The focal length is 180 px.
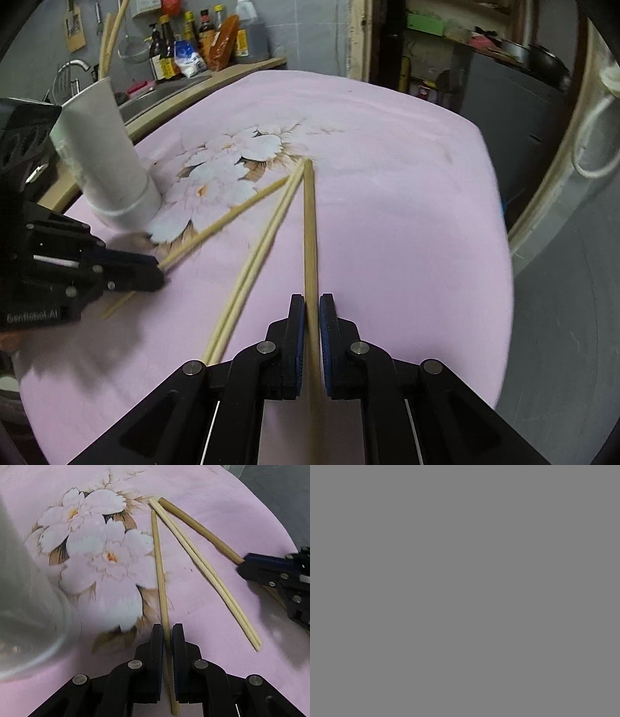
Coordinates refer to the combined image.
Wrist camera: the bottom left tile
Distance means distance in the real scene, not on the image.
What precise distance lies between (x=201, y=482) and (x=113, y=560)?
186 mm

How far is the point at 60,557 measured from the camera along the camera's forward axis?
0.450 ft

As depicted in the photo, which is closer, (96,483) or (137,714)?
(137,714)

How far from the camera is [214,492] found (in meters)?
0.21

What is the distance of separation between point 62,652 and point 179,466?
0.29 metres

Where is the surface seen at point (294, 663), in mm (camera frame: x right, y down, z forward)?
(138, 75, 127)

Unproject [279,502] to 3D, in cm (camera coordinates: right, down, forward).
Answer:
(55.6, -39.3, 58.3)

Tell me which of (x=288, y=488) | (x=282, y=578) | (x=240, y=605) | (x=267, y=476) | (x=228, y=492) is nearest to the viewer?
(x=282, y=578)

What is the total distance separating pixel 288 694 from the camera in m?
0.11

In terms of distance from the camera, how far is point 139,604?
132 mm

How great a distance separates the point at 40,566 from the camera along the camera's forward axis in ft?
0.43

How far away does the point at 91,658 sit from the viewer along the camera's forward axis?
0.11 m

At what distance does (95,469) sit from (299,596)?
0.930 ft

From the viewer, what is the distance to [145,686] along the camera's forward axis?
0.07 metres

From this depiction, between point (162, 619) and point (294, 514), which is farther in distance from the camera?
point (294, 514)

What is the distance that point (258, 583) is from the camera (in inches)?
6.30

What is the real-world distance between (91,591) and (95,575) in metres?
0.01

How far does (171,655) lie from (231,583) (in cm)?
8.7

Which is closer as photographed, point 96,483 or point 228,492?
point 96,483

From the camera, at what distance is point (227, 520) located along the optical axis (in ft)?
0.62

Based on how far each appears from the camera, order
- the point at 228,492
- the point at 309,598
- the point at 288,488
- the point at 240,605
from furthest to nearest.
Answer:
the point at 288,488, the point at 228,492, the point at 240,605, the point at 309,598

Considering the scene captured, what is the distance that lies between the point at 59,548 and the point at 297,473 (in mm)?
847

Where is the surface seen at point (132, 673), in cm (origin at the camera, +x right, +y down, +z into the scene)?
(-1.0, 3.6, 7.2)
